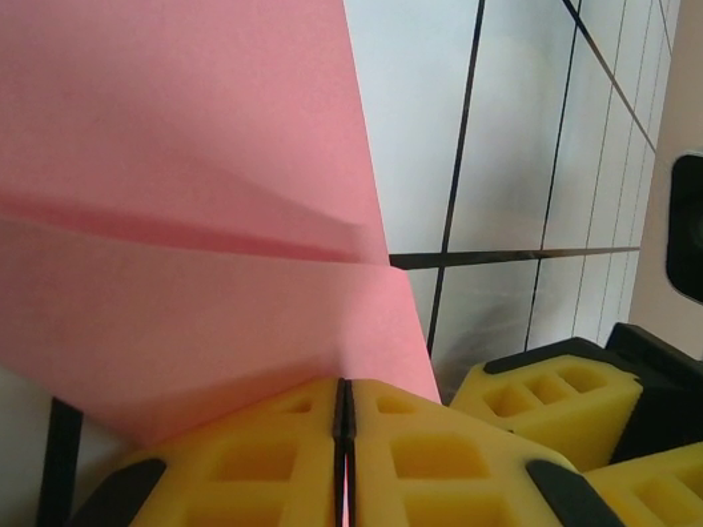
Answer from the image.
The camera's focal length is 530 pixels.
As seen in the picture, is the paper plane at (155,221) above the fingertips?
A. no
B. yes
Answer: B.
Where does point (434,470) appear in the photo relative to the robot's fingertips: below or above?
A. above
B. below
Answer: B.
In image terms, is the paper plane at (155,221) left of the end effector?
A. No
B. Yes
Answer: B.
